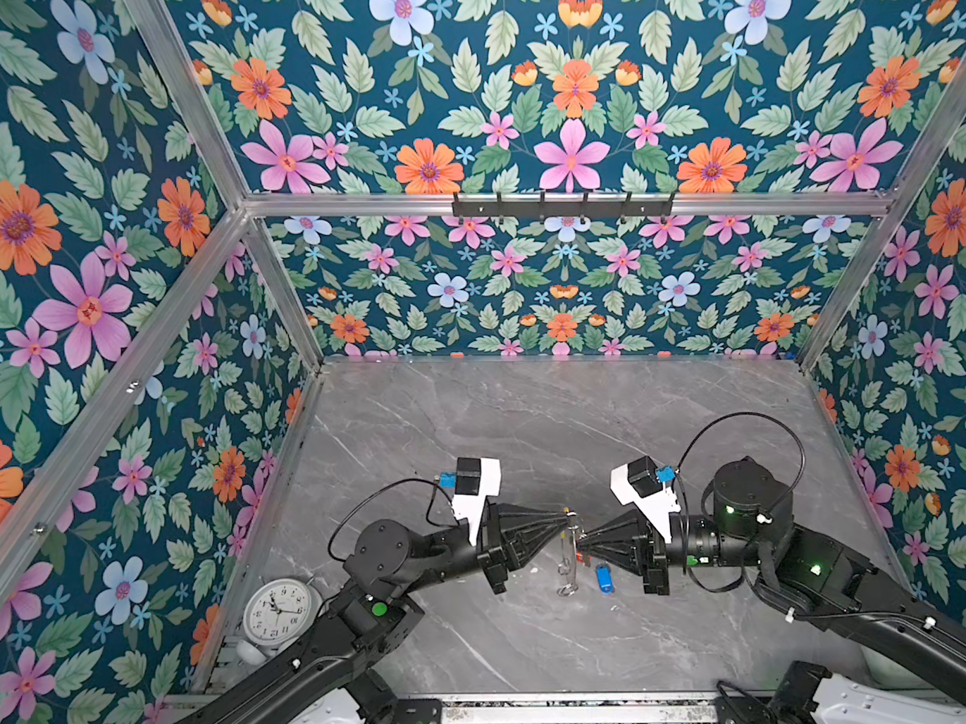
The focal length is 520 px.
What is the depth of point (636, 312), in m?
1.173
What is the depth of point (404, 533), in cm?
51.4
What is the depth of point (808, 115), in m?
0.844
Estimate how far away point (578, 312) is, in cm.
116.9
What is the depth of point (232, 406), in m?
0.967
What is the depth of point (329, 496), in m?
1.006
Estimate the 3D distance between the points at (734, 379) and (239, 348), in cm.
105.1
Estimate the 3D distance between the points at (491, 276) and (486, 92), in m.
0.357
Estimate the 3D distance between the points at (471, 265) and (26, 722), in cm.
92.5
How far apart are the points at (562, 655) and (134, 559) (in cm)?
64.9
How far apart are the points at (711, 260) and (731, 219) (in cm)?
9.8
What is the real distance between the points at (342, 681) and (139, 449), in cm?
44.4
